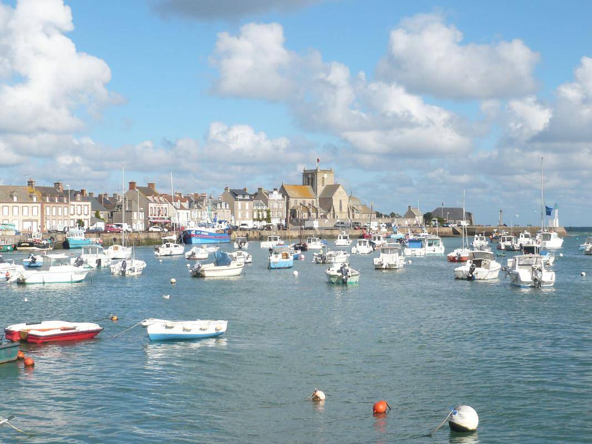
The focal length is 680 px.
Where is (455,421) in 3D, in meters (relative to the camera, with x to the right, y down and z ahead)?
(4.40, 5.50, 18.66)

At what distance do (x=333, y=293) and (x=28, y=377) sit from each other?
28.1m

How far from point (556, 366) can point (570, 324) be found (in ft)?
34.4

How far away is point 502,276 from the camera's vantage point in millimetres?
62594

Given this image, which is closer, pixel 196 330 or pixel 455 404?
pixel 455 404

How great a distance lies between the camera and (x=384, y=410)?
20328 millimetres

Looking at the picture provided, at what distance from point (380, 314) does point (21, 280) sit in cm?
2999

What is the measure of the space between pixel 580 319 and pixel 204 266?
33.6m

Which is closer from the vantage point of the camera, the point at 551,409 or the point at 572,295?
the point at 551,409

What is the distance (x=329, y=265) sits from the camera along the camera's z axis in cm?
7625

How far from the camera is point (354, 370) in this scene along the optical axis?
25.4 meters

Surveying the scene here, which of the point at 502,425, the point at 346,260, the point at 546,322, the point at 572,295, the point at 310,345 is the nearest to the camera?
the point at 502,425

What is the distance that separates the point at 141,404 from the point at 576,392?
14.1 m

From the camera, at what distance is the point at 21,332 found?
29.3 m

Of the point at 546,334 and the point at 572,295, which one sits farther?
the point at 572,295

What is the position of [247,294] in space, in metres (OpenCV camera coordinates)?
(-3.43, 5.21, 48.34)

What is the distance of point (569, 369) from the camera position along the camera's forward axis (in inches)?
997

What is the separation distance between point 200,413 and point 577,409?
37.7ft

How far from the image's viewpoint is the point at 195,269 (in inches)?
2415

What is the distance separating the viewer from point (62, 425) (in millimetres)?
19391

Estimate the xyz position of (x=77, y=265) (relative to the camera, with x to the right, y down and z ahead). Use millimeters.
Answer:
(-20484, 4034, 63500)

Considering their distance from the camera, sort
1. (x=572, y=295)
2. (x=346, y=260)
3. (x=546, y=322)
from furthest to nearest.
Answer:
(x=346, y=260) → (x=572, y=295) → (x=546, y=322)

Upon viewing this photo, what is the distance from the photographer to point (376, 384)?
23469 mm
